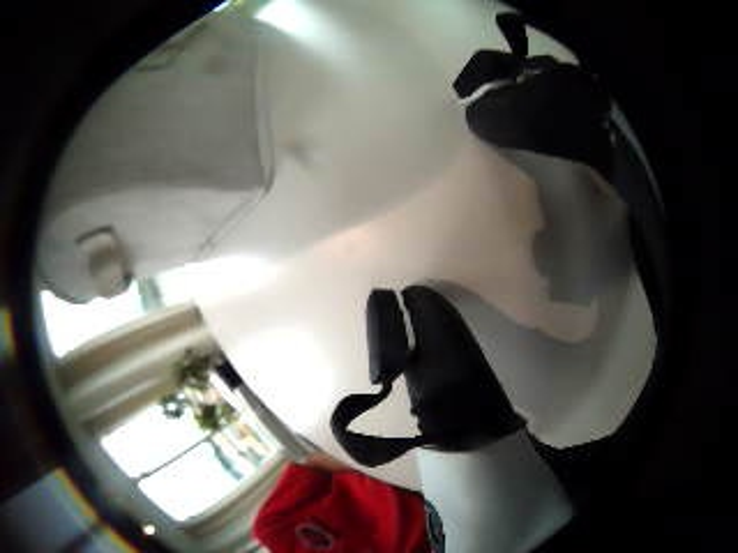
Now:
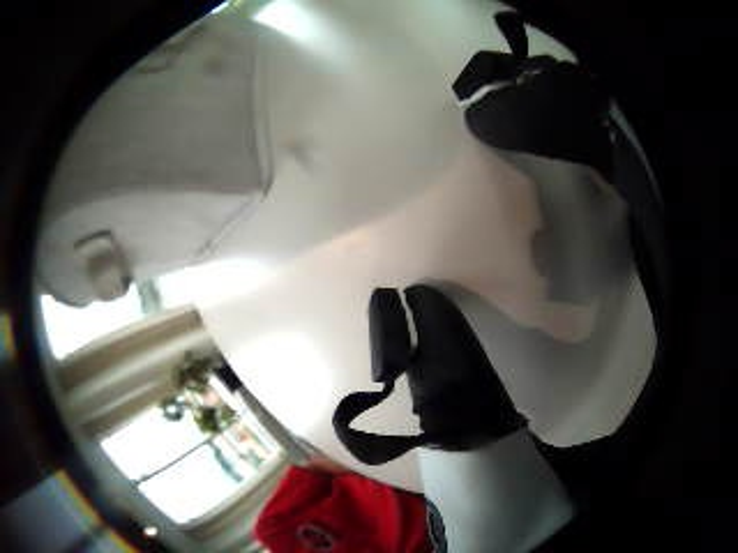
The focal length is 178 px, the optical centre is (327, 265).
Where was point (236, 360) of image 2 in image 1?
[236, 358]
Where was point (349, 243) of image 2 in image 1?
moved
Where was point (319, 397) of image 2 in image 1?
[320, 396]
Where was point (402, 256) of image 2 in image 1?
moved
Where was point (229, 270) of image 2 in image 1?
[229, 265]
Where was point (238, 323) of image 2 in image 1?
[238, 320]
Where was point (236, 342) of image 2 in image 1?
[236, 340]
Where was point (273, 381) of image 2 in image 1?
[274, 379]
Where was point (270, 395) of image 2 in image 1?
[271, 393]
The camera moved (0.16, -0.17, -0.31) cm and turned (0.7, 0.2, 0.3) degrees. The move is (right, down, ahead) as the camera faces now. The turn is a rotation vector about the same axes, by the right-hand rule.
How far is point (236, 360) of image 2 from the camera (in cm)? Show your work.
Same point in image 1: (236, 358)
Lens distortion: too large to triangulate
Depth by eye ≈ 15.7 cm
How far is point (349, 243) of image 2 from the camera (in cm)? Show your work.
Same point in image 1: it moved, so can't triangulate
Depth by eye ≈ 6.3 cm
